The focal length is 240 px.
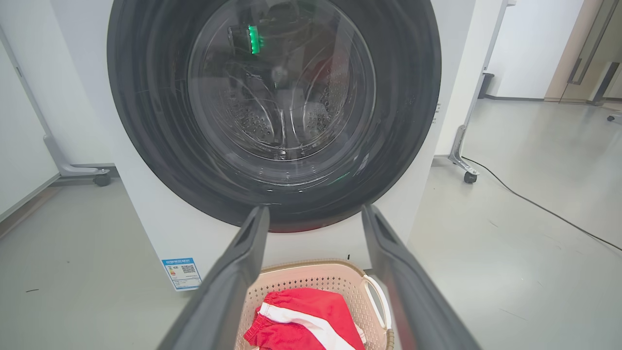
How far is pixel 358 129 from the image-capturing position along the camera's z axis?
40.4 centimetres

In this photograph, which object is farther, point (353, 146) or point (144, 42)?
point (353, 146)

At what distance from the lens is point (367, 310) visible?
41.0cm

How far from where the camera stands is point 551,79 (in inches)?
99.11

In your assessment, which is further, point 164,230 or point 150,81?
point 164,230

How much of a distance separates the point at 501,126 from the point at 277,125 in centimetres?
205.2

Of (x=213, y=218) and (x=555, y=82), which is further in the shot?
(x=555, y=82)

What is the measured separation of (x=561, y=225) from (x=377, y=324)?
86.1 centimetres

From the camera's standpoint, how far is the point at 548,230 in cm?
75.8

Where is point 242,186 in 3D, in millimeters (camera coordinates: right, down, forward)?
(-111, 27, 392)

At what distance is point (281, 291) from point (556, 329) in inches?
23.17

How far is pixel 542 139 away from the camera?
154.9 cm

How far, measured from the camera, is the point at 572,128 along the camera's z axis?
71.43 inches

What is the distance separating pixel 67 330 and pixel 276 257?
0.442m

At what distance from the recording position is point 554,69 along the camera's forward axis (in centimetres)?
246.7

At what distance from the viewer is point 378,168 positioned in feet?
1.280

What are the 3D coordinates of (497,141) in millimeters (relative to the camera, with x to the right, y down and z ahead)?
(1183, -188, 1474)

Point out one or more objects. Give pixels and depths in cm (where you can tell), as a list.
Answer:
- cream basket (311, 274): 45.8 cm
- black cable (536, 204)
- washing machine (149, 227): 42.6 cm
